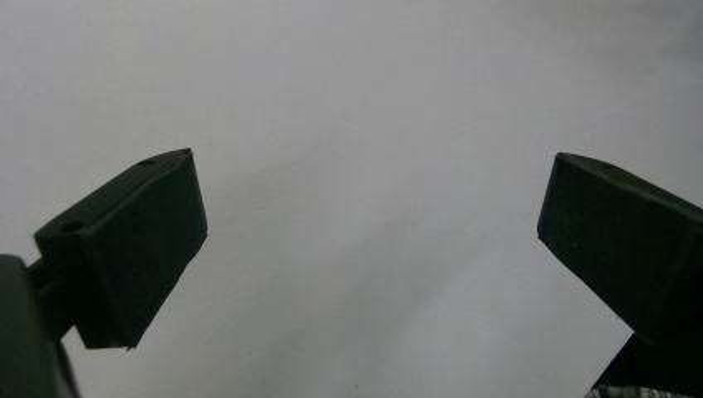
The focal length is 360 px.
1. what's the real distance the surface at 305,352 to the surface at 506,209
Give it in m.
About 0.128 meters
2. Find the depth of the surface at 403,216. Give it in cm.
About 18.9 centimeters
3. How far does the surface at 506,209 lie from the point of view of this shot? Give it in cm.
About 19.6 centimeters
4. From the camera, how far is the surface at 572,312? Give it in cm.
About 16.7 centimeters
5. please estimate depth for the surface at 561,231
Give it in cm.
About 8.5 centimeters
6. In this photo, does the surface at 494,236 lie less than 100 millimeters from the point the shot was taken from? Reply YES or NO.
NO
